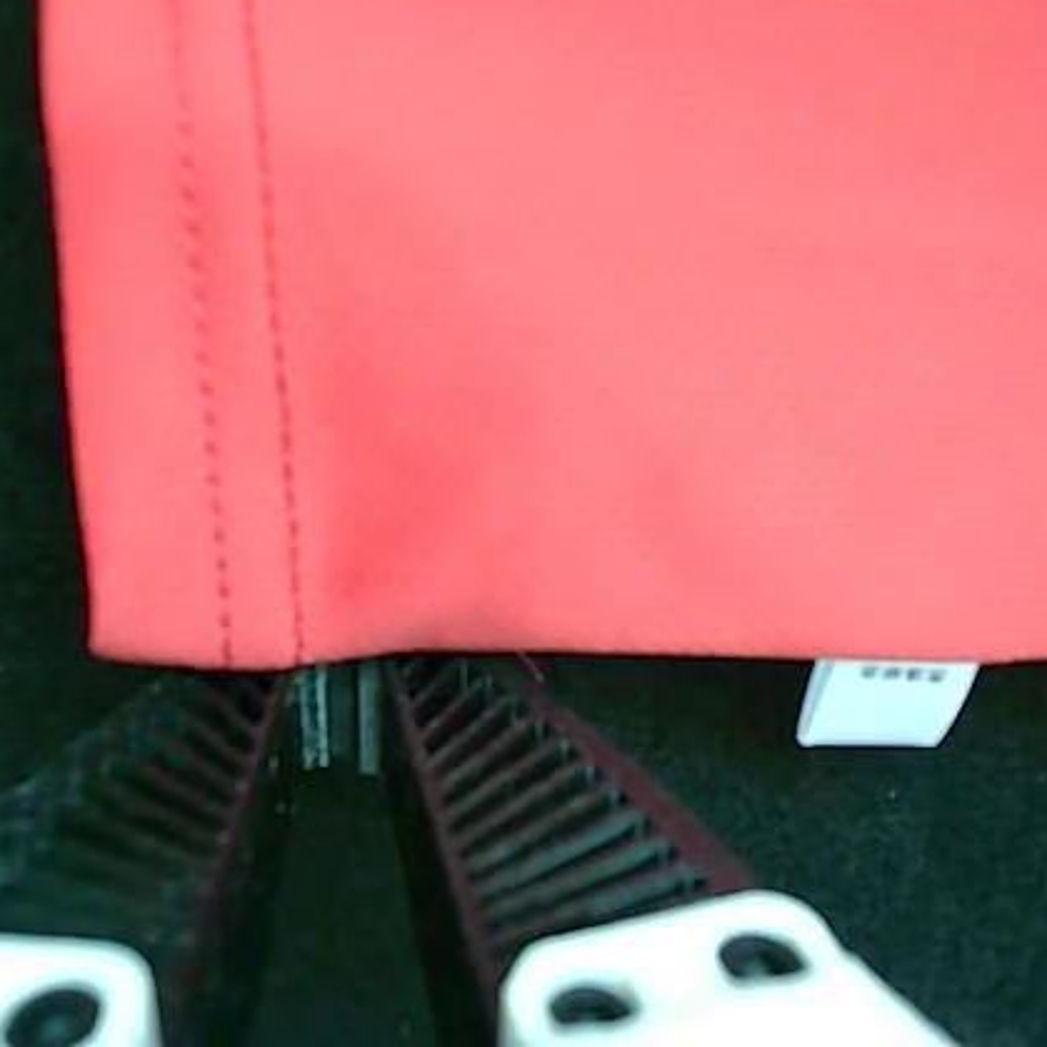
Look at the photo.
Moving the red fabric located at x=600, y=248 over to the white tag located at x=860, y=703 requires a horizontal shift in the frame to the right.
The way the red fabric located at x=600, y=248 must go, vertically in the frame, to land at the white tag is down.
